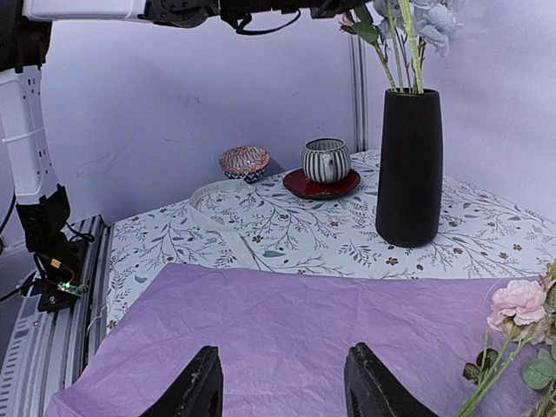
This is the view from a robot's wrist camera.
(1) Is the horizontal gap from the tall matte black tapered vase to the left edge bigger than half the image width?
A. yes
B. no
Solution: A. yes
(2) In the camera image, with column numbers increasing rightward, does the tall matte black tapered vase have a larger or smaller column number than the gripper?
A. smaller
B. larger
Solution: B. larger
